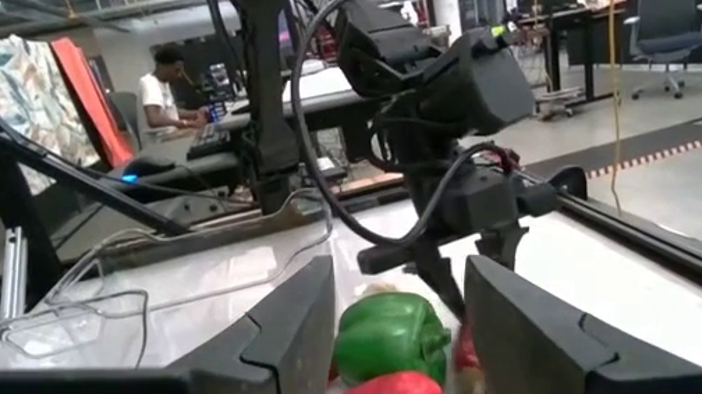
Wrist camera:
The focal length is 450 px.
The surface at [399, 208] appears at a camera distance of 0.73 m.
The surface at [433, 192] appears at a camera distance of 0.35 m.
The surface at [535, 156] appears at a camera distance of 3.42 m.
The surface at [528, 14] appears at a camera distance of 4.62 m.
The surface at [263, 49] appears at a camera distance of 0.58 m.
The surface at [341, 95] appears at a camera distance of 1.14 m.
